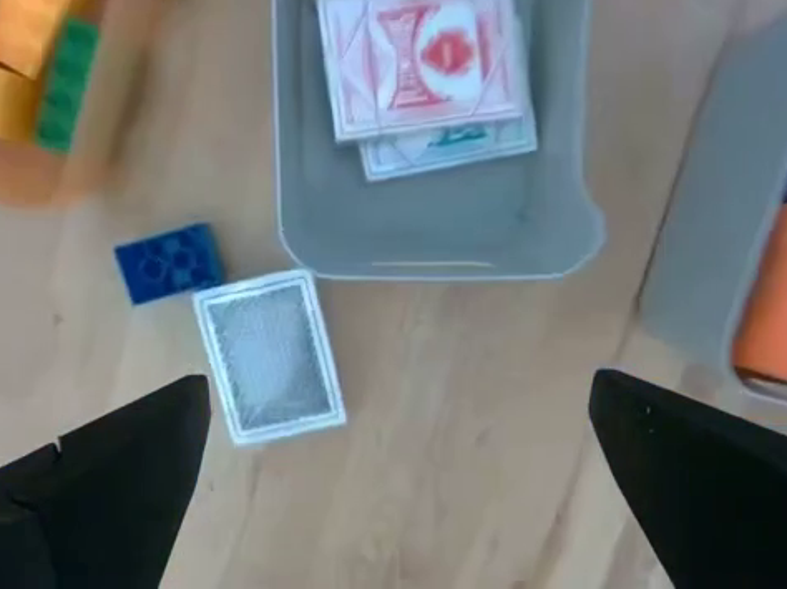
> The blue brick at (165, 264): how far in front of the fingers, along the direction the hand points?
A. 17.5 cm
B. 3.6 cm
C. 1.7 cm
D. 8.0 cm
A. 17.5 cm
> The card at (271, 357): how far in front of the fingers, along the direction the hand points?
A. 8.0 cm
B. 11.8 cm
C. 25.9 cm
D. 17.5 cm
D. 17.5 cm
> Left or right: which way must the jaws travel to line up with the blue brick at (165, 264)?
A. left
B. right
A. left
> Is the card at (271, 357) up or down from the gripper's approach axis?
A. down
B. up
A. down
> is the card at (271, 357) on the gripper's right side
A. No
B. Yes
A. No
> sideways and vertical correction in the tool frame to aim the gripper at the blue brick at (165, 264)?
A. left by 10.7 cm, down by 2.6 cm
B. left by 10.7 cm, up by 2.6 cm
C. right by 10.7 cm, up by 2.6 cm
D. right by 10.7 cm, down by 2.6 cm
A. left by 10.7 cm, down by 2.6 cm
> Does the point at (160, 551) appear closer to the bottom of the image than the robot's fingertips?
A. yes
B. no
A. yes
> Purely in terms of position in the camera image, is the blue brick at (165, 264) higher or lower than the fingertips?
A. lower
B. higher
B. higher
